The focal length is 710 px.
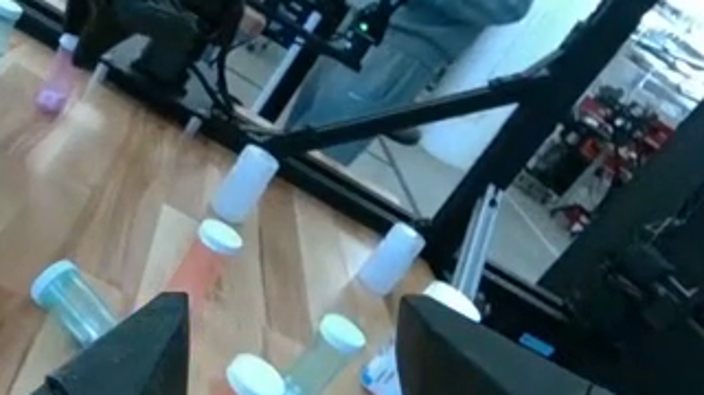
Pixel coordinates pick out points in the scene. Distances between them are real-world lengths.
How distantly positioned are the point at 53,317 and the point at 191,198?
0.790 ft

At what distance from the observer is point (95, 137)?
0.566 meters

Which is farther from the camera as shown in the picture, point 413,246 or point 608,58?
point 608,58

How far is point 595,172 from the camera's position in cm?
457.2

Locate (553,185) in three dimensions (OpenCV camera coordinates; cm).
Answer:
(123.9, -7.4, 468.8)

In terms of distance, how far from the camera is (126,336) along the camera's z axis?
84 millimetres

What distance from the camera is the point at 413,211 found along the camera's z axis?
2.784 feet

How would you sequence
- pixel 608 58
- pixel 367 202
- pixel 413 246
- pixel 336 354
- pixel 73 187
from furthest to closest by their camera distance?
pixel 367 202
pixel 608 58
pixel 413 246
pixel 73 187
pixel 336 354

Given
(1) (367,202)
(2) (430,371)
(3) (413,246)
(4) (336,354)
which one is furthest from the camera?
(1) (367,202)

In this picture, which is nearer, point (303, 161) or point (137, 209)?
point (137, 209)

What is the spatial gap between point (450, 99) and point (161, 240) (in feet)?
1.260

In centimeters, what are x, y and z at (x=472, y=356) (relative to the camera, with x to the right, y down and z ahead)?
(1.4, 1.8, 8.5)

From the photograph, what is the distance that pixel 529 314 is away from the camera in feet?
2.915

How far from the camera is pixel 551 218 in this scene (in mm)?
4651

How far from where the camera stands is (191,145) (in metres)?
0.688

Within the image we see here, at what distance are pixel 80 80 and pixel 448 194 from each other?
41.7 centimetres

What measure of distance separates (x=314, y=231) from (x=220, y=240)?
0.295m

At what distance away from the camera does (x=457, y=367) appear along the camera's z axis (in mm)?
86

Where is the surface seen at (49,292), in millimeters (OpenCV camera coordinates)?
(-155, 49, 346)

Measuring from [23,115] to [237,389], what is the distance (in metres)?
0.334

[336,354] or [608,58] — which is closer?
[336,354]

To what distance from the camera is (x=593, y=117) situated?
4.580 meters

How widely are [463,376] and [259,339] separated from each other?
1.294 feet
